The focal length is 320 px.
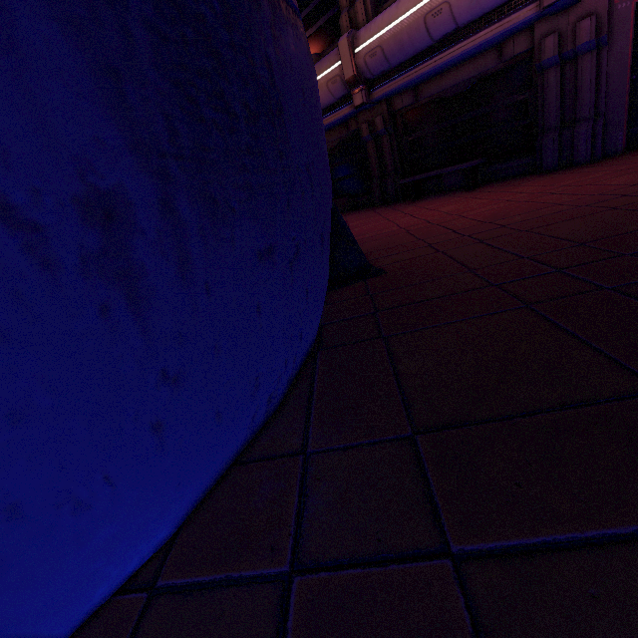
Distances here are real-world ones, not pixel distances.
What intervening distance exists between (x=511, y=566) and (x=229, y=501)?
904 mm

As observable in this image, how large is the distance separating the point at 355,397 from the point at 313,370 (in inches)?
16.3

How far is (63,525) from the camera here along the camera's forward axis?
29.2 inches

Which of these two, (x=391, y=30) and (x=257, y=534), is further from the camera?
(x=391, y=30)

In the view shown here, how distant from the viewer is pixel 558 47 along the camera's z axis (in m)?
6.46

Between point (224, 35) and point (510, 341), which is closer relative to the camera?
point (224, 35)

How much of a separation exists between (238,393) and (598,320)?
1.78m

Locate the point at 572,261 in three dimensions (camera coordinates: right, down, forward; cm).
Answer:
(187, -42, 236)

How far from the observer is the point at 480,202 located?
588 cm

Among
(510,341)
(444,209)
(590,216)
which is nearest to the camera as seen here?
(510,341)

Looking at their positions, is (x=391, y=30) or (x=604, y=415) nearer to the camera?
(x=604, y=415)

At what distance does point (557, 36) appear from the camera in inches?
251

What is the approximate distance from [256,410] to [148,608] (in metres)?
0.68

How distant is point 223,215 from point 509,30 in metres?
9.16

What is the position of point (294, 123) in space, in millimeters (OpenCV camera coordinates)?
(-105, -843, 1373)

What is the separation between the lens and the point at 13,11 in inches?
20.5

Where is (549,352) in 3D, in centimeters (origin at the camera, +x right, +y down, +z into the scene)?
(107, 16, 148)

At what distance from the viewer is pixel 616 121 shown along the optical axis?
6633 mm

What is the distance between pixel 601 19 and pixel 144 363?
31.4 ft

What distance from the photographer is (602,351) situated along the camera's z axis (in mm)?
1394

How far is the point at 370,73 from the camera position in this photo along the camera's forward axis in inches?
349

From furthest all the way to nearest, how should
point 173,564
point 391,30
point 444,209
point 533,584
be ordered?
point 391,30 → point 444,209 → point 173,564 → point 533,584

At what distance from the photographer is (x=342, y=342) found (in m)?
2.15
